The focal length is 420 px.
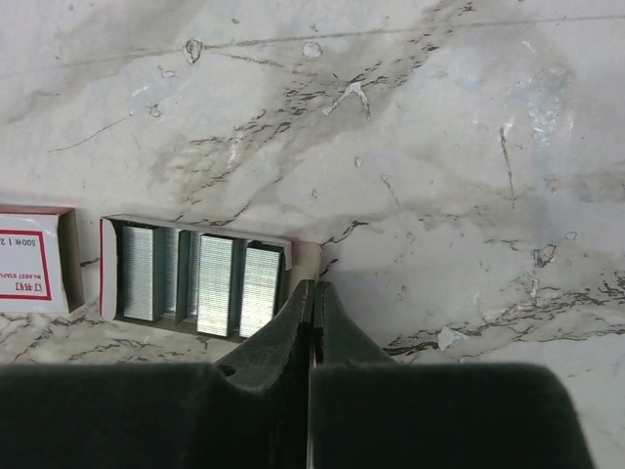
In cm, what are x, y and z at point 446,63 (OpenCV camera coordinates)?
(4.3, -5.4, 13.2)

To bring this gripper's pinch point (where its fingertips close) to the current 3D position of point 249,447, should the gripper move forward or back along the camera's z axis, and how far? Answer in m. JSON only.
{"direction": "back", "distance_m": 0.096}

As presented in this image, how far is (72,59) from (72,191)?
48 millimetres

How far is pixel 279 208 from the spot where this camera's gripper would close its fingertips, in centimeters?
3.2

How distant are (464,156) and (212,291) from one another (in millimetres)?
102

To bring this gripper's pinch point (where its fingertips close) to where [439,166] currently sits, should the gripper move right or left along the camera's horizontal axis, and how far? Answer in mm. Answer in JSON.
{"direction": "right", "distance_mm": 39}

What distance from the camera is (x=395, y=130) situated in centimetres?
13.9

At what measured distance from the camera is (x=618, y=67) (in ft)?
0.40

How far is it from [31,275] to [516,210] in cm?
18.0

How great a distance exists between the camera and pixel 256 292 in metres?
0.16

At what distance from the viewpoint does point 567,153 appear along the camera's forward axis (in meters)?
0.13

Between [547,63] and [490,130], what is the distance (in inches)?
1.01

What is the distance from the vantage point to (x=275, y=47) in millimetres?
141

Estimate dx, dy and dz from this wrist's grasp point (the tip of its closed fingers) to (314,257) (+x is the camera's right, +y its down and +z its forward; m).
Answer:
(-0.002, -0.012, 0.003)

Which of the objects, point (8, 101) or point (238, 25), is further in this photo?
point (8, 101)

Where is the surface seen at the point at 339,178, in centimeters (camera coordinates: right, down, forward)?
(0.9, -1.9, 14.5)

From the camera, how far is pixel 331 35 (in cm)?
13.7

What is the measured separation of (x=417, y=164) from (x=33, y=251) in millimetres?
146

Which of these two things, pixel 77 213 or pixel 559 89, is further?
pixel 77 213

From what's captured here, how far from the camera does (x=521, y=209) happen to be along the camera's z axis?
0.14 metres

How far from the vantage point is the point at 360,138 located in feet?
0.46

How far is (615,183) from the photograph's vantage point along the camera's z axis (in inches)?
5.06

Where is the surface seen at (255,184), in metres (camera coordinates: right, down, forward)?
(-0.020, -0.018, 0.151)

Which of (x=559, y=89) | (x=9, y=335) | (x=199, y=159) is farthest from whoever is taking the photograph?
(x=9, y=335)

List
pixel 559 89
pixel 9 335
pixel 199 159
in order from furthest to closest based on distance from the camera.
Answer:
pixel 9 335 → pixel 199 159 → pixel 559 89

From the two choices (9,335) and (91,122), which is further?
(9,335)
